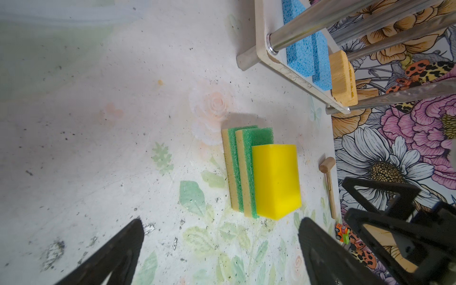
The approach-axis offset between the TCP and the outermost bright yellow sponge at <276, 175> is 9.5 cm.
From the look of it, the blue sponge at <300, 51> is 26.6 cm from the camera.
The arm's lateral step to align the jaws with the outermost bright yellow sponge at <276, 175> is 6.8 cm right.
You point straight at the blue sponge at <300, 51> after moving 13.3 cm right and 8.7 cm up.
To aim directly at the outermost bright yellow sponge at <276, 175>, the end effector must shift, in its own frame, down.
